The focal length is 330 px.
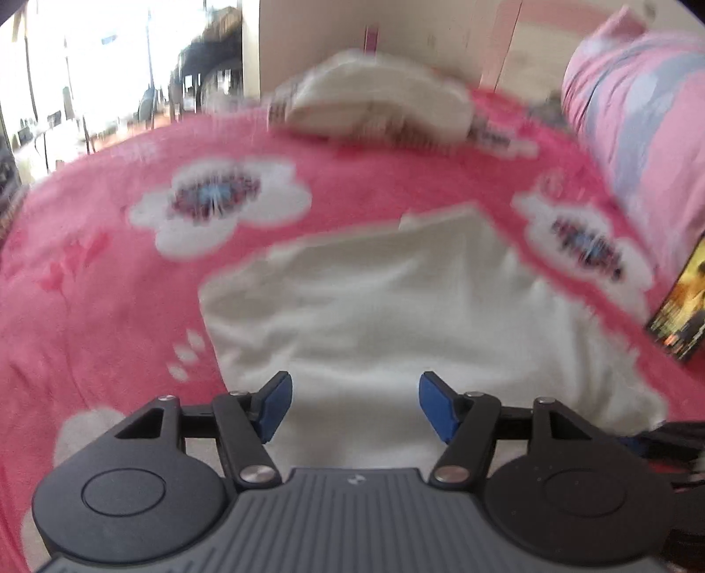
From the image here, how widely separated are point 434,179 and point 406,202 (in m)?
0.096

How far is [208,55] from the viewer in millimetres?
1437

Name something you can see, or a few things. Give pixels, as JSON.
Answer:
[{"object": "pink pillow", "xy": [638, 118]}]

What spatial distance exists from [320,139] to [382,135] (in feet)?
0.376

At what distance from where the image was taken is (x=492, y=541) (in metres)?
0.042

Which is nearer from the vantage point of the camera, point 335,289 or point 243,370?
point 243,370

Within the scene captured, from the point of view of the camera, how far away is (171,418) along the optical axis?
7.7 centimetres

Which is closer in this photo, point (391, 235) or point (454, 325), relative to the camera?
point (454, 325)

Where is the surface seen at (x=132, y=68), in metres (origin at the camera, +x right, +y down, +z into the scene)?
(-1.970, -2.051, 1.812)

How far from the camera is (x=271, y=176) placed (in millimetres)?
421

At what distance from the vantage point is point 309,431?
0.535 feet

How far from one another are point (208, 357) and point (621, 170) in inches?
26.25

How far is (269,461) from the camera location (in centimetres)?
6.5

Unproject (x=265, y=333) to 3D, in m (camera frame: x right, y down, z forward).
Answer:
(-0.059, 0.020, 0.205)

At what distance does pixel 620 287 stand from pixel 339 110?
1.718 feet

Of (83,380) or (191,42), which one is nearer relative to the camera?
(83,380)

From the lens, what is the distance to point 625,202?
0.410m

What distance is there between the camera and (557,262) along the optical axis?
33.4 centimetres
